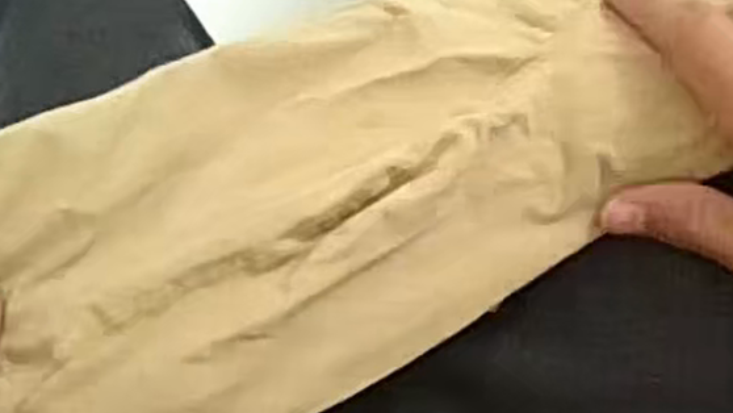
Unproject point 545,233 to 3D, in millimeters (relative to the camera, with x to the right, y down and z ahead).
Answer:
(58, 9, 345)

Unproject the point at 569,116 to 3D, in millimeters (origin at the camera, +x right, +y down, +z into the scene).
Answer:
(65, -29, 345)

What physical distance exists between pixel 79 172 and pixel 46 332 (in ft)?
0.18

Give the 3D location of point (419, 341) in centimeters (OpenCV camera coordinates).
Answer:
(1.7, 4.4, 33.5)

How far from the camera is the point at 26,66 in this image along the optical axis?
0.47 m

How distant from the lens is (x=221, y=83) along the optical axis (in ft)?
1.13

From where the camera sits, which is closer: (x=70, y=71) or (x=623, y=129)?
(x=623, y=129)

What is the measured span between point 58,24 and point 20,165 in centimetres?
17.6

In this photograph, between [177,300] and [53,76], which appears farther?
[53,76]

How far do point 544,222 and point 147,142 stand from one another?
0.13m

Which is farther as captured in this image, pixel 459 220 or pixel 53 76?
pixel 53 76

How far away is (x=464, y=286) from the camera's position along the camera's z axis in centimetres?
33.8

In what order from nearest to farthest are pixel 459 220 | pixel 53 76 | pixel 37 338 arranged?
pixel 37 338 → pixel 459 220 → pixel 53 76

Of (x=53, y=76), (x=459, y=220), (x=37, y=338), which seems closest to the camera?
(x=37, y=338)

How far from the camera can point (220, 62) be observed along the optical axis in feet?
1.14

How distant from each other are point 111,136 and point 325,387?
0.11 meters

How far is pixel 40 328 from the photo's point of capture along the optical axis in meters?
0.30

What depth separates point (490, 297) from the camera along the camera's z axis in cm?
34.2

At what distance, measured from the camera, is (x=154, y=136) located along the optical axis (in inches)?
13.19

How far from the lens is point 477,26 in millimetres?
357

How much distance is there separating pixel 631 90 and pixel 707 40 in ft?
0.09

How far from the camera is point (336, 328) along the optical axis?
322 mm

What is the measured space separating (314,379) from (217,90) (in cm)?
10.2
